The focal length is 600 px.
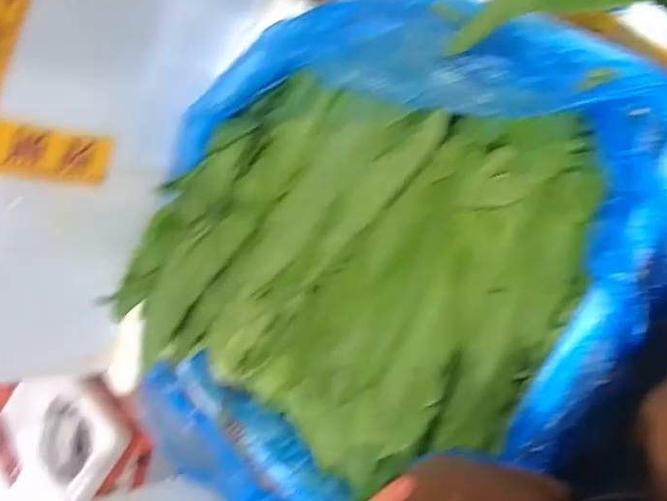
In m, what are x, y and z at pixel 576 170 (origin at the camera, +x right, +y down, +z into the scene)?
(0.224, -0.079, 0.518)

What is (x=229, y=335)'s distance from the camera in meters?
0.66

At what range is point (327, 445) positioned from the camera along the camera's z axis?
661 mm

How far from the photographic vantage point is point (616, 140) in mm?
466

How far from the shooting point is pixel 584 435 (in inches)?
21.02

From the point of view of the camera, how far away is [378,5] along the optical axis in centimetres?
58.6

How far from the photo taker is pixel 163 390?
0.78 m

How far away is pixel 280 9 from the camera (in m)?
0.68

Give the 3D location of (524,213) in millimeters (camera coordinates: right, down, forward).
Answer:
(172, -35, 518)

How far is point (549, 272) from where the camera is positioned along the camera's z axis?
1.675 ft

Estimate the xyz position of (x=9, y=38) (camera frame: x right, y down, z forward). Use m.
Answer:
(-0.314, -0.209, 0.483)

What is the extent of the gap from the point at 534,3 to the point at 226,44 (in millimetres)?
359

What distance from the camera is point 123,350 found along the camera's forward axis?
2.655 ft
